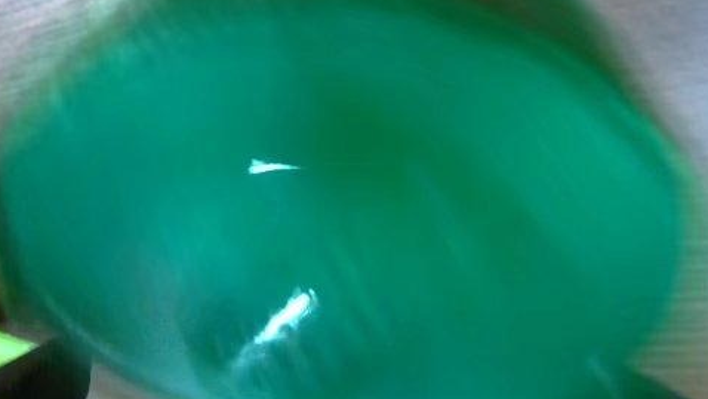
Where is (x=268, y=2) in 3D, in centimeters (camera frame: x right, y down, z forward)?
(-2.0, -4.6, 10.8)

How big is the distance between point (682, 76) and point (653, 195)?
0.036 m

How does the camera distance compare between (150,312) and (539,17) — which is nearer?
(539,17)

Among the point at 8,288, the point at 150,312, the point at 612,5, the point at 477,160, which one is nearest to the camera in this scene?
the point at 612,5

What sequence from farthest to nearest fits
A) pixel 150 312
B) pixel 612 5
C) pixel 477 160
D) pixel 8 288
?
1. pixel 8 288
2. pixel 150 312
3. pixel 477 160
4. pixel 612 5

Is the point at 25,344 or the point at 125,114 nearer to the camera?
the point at 125,114

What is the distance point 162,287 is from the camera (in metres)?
0.158

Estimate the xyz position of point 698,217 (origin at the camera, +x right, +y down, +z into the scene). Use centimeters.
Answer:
(9.7, 0.5, 14.3)

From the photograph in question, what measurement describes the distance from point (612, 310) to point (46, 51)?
0.191m

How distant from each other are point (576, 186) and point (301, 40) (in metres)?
0.082

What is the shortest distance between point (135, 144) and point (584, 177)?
0.123 metres

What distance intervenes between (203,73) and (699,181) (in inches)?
5.28

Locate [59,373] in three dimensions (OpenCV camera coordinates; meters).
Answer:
(-0.052, 0.031, 0.082)

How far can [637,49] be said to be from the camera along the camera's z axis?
11.2 cm

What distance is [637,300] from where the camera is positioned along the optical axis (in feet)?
0.542

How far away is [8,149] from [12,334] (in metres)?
0.127

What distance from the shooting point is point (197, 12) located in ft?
0.364

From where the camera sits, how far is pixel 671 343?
0.182m

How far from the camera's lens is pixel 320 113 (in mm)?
120

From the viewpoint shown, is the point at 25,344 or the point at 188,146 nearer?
the point at 188,146

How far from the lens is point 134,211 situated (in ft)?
0.471

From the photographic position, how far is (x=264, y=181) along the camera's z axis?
0.132m

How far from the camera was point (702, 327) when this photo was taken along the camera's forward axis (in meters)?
0.175
